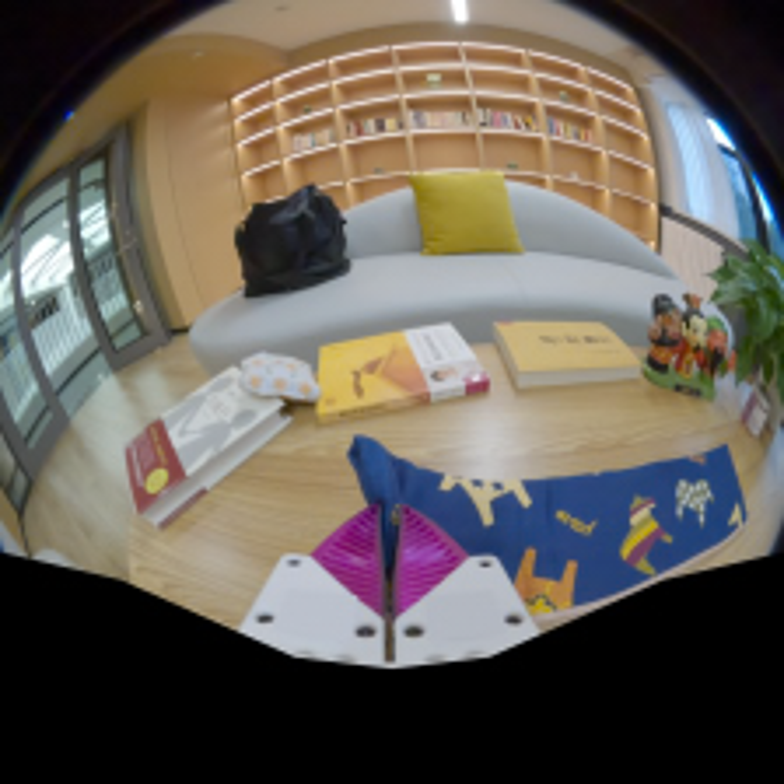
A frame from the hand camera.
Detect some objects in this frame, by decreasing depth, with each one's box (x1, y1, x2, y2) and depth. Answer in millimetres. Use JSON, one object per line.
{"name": "yellow pillow", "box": [410, 172, 525, 256], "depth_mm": 1000}
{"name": "gray sofa", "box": [189, 182, 686, 374], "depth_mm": 950}
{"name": "black bag", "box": [234, 186, 350, 298], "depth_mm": 815}
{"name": "tan book", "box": [494, 322, 640, 388], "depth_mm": 360}
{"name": "white patterned pouch", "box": [242, 354, 318, 402], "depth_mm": 344}
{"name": "red and white book", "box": [126, 368, 290, 528], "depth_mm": 274}

